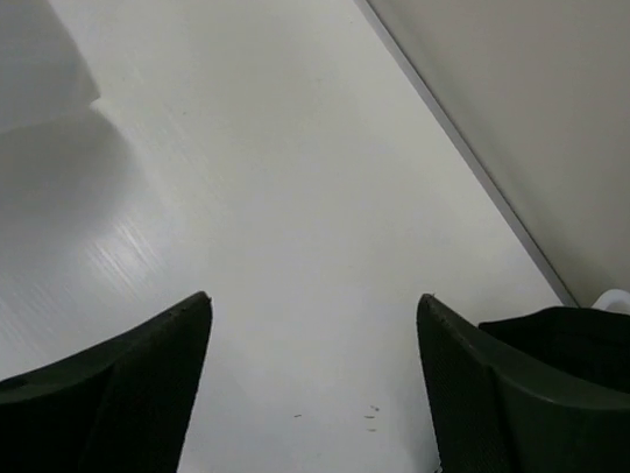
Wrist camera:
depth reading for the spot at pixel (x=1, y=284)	40.4 cm
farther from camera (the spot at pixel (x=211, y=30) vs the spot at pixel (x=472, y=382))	the spot at pixel (x=211, y=30)
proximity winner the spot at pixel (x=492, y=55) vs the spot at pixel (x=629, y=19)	the spot at pixel (x=629, y=19)
